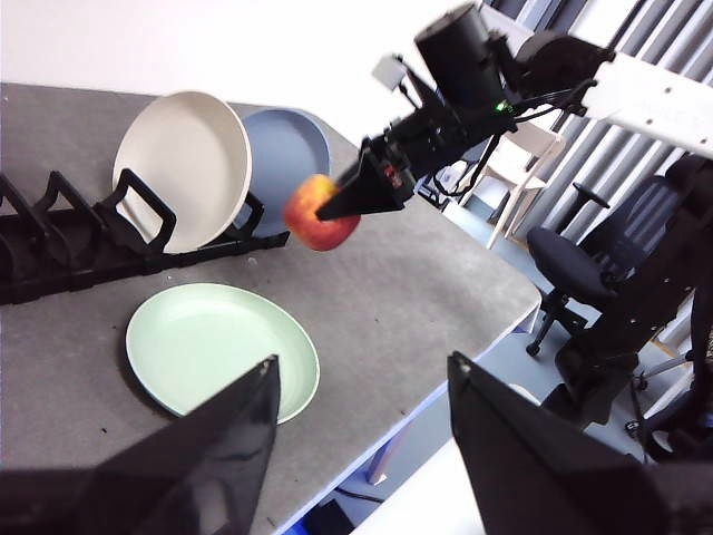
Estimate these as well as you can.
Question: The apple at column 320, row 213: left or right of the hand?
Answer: left

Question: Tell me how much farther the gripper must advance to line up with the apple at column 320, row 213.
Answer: 35.9 centimetres

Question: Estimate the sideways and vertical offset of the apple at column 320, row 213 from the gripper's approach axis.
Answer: 4.3 centimetres to the left, then 4.9 centimetres down

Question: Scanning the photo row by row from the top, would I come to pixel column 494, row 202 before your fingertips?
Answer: yes

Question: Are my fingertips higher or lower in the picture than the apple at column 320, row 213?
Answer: lower

